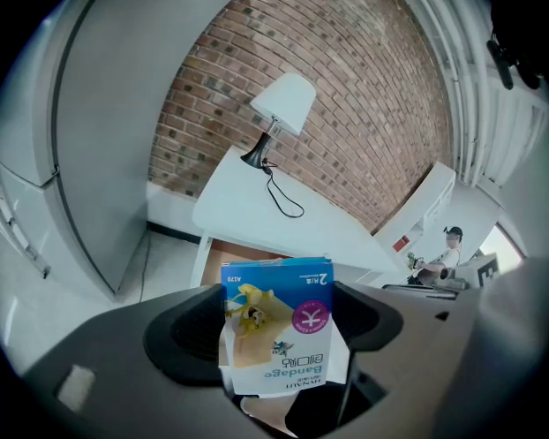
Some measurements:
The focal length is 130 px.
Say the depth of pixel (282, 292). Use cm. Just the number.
10.3
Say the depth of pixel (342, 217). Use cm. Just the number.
75.8
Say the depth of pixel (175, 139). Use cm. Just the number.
52.3
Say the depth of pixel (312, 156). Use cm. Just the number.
74.2
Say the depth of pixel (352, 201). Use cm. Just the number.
105.0
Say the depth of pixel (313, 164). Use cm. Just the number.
77.6
